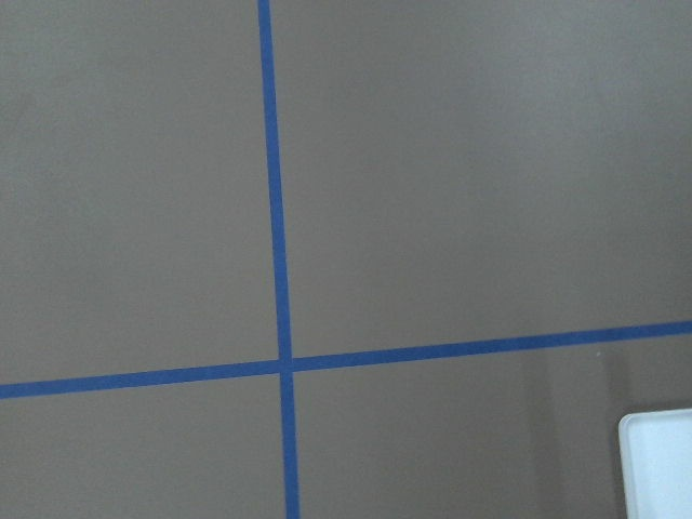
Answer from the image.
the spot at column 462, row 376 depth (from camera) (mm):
379
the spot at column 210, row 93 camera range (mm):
404
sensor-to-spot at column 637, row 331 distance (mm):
392
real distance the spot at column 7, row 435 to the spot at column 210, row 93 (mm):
294
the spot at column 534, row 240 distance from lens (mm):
399
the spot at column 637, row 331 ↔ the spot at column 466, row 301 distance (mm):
137
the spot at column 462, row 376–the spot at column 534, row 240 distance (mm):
123
